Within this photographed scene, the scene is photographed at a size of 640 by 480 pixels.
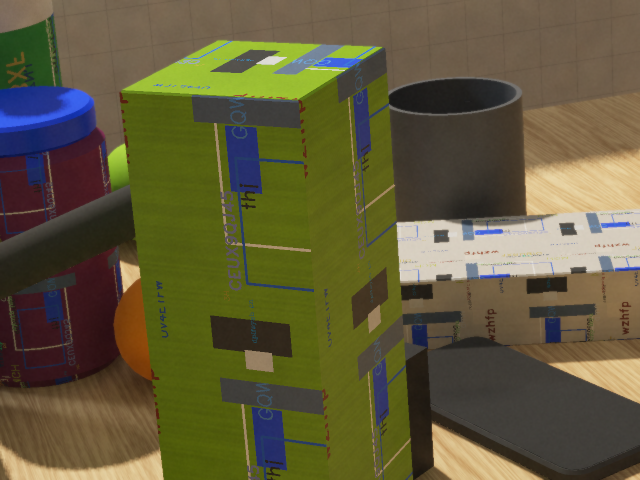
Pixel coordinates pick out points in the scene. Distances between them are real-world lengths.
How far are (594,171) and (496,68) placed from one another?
0.37 meters

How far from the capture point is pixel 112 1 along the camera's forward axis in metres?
1.42

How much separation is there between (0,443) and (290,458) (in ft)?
0.77

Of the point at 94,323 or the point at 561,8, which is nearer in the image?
the point at 94,323

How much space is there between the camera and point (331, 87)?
64.2cm

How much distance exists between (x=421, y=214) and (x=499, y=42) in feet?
1.75

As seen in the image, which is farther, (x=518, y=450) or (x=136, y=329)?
(x=136, y=329)

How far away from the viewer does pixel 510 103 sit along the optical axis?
1006 millimetres

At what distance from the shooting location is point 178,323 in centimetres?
67.3

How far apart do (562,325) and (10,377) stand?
275 millimetres

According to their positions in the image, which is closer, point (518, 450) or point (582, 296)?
point (518, 450)

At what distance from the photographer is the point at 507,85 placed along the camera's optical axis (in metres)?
1.04

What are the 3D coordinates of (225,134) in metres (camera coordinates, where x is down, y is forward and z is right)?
(-0.036, 0.637, -0.033)

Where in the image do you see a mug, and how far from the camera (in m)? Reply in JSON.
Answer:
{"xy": [457, 149], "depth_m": 1.000}

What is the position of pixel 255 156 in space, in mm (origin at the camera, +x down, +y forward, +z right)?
(-29, 634, -22)

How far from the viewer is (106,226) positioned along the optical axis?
77.4 centimetres

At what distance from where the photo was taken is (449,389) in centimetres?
86.1

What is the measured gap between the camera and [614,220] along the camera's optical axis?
3.199 ft
